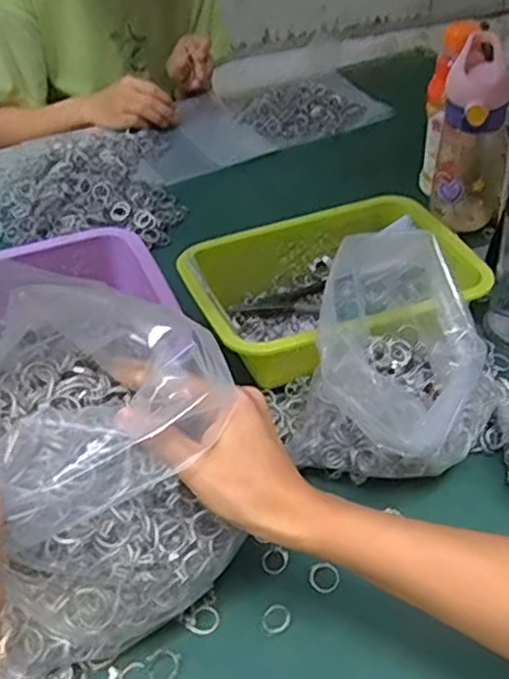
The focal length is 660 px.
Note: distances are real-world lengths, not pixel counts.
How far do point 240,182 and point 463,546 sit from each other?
66.9 cm

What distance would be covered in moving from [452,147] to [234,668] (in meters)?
0.61

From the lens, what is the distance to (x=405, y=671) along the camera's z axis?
413 millimetres

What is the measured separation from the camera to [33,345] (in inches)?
17.01

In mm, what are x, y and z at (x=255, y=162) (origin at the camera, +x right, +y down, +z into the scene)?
(8, -234, 940)

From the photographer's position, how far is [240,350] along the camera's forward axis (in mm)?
563

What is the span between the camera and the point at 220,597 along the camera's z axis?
481mm

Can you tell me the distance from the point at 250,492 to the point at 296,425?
0.715ft

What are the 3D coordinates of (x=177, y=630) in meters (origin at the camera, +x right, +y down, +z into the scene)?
(-0.054, 0.207, 0.463)

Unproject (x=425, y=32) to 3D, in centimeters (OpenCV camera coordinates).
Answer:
(54.8, -95.2, 214.1)

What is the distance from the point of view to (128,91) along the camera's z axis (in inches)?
40.17

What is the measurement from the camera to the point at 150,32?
48.63 inches

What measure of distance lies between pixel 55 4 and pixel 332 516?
3.266 ft

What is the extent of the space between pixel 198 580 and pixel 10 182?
2.154ft

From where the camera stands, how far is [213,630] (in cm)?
46.2

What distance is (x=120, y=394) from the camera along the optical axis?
40.5 centimetres

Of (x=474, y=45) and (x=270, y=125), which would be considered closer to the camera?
(x=474, y=45)

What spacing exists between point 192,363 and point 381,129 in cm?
74.0

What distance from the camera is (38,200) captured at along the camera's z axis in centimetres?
86.5
